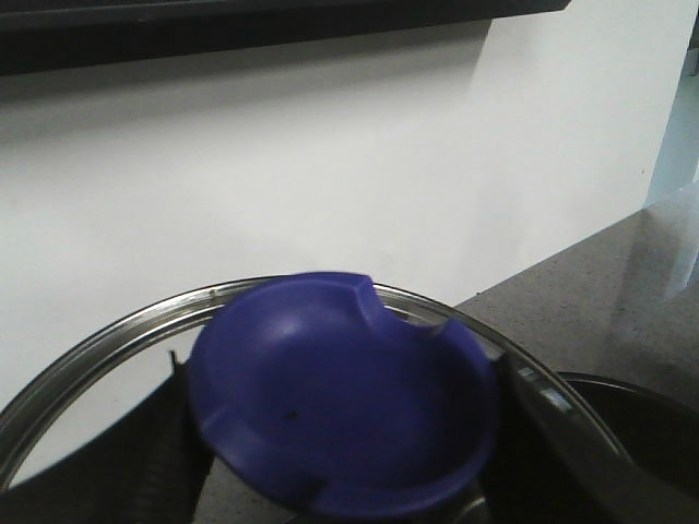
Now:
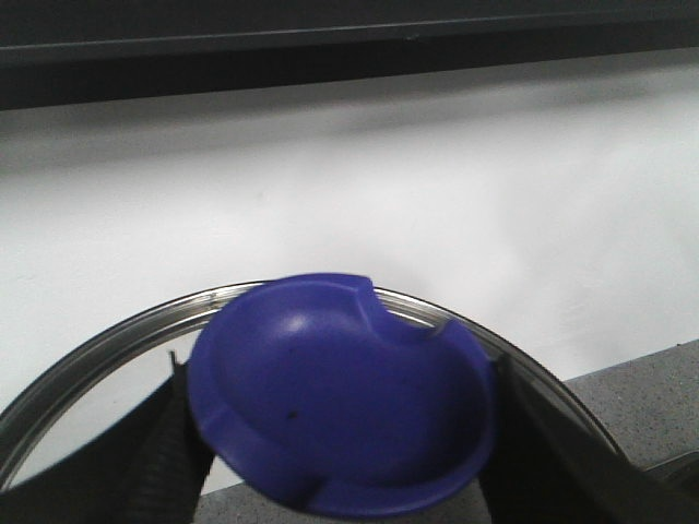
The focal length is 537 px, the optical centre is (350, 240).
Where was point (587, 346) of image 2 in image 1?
hidden
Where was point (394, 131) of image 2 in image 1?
[167, 118]
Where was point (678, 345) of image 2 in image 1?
[478, 294]
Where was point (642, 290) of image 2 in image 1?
[439, 250]
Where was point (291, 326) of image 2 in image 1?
moved
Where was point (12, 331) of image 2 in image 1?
out of view
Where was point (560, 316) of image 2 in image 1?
hidden
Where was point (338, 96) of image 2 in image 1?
[91, 83]
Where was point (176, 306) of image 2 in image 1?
moved
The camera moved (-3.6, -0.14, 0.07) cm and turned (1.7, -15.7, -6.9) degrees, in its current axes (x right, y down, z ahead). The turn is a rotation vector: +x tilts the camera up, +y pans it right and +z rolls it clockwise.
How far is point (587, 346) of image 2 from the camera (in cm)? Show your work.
In image 1: hidden, so can't triangulate
Depth by eye ≈ 49.4 cm
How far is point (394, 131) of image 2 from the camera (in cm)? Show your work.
In image 1: (167, 118)
Lens distortion: small
With the camera's turn undone = (167, 118) rotated by (-1.7, 15.7, 6.9) degrees = (335, 129)
Parallax in x = 335 − 394 = -59 px
Pixels from centre = 335 − 350 = -15 px
Depth = (focal length × move right − pixels from centre × move ahead) / parallax = (537 × (-3.6) − (-15) × 0.07) / (-59) = (-1933.2 − (-1.05)) / (-59) = -1932.15 / (-59) = 32.7 cm
